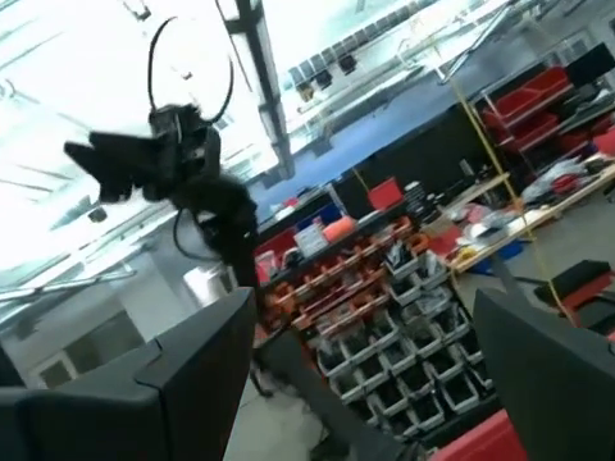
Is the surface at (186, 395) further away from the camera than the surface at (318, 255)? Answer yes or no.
No
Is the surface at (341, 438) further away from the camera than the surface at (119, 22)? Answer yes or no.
No
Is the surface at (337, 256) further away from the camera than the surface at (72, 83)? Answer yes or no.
No
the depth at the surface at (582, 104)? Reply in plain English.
From the look of it, the surface at (582, 104) is 4.03 m from the camera.
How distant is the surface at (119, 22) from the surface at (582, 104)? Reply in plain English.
A straight line from the surface at (582, 104) to the surface at (119, 22) would be 4.17 m long.
